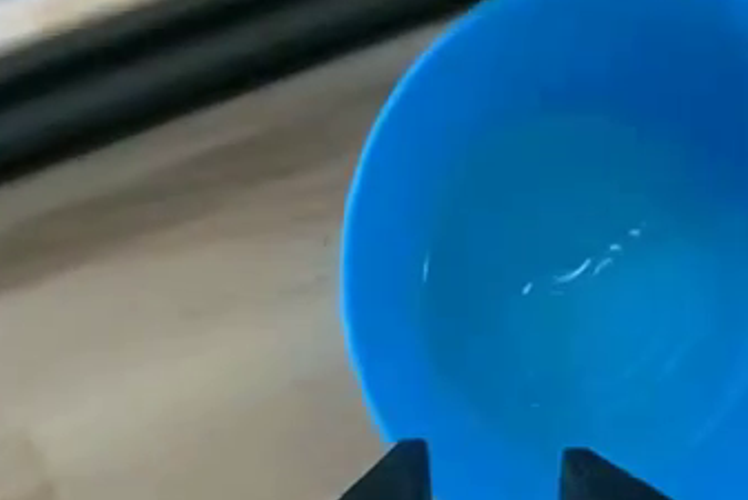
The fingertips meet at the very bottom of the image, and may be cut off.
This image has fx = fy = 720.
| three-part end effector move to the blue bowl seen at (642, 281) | Right 40 mm / up 11 mm / forward 78 mm. |
